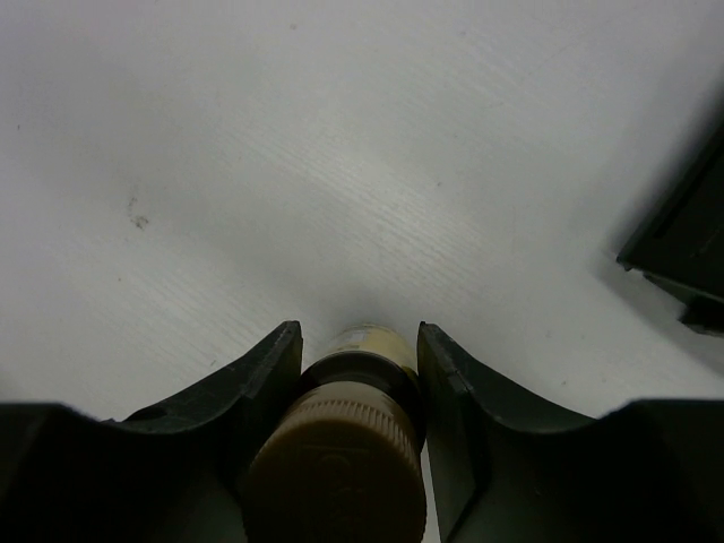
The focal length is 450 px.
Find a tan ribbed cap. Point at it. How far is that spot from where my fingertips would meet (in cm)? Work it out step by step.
Where the fingertips would meet: at (358, 332), depth ~ 14.9 cm
Tan ribbed cap: at (335, 475), depth ~ 6.9 cm
Forward = object depth - fingertip depth = 6.9 - 14.9 = -8.0 cm
Right of the fingertips ~ -0.4 cm
Down from the fingertips ~ 1.1 cm
Total distance = sqrt(forward**2 + right**2 + down**2) = sqrt((-8.0)**2 + (-0.4)**2 + 1.1**2) = 8.1 cm
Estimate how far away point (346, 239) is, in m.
0.227
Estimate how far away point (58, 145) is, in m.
0.233
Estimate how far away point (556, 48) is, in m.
0.228
